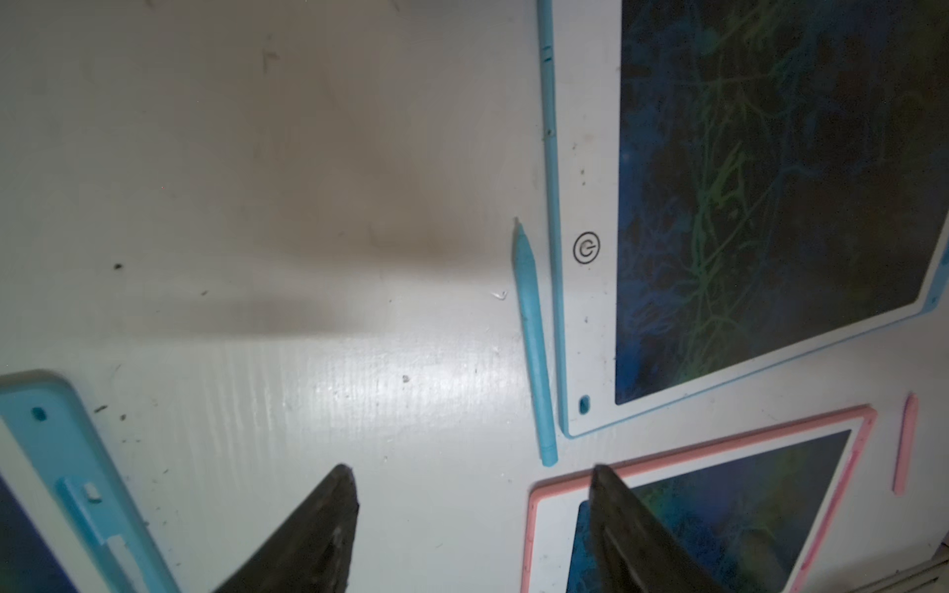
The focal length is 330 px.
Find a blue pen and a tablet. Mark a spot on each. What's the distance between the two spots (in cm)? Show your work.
Blue pen: pixel (525, 270), depth ≈ 14.4 cm
Tablet: pixel (746, 126), depth ≈ 15.3 cm
Gap in the image plane ≈ 12.2 cm
Depth gap = 15.3 - 14.4 = 0.9 cm
Straight-line distance = sqrt(gap in the image plane^2 + depth gap^2) = sqrt(12.2^2 + 0.9^2) = 12.2 cm
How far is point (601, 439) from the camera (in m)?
0.188
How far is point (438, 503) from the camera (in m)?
0.169
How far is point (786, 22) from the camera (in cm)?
14.4
